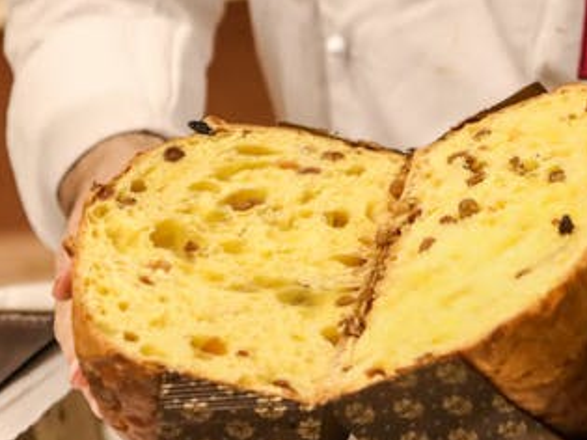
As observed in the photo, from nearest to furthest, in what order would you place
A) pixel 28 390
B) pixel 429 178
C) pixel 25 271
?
1. pixel 429 178
2. pixel 28 390
3. pixel 25 271

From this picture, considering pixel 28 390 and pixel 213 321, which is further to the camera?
pixel 28 390

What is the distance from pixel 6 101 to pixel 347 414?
1742 mm

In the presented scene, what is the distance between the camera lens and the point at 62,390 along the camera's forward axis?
1.04 meters

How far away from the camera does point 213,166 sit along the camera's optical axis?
0.90 m

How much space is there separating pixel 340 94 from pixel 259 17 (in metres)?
0.11

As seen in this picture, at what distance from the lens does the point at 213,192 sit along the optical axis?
2.91 feet

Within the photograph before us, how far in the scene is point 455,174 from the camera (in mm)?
844

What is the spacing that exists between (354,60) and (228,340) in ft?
1.24

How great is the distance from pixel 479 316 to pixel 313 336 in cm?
10

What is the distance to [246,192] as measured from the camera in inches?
34.9

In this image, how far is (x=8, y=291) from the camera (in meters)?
1.26

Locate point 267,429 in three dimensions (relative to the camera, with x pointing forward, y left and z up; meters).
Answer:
(0.76, 0.01, -0.09)

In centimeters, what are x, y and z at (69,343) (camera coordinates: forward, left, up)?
(90, 12, -6)

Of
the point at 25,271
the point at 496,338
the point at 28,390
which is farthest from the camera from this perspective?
the point at 25,271

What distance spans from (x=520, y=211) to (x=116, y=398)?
0.67 feet

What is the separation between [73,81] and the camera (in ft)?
3.77

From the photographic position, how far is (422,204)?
840 mm

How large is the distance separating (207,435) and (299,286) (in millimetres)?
96

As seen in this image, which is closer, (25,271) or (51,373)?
(51,373)

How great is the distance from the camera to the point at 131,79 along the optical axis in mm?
1146

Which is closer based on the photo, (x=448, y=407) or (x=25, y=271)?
(x=448, y=407)

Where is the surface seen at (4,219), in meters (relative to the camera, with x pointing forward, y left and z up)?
(2.47, 0.41, 0.00)
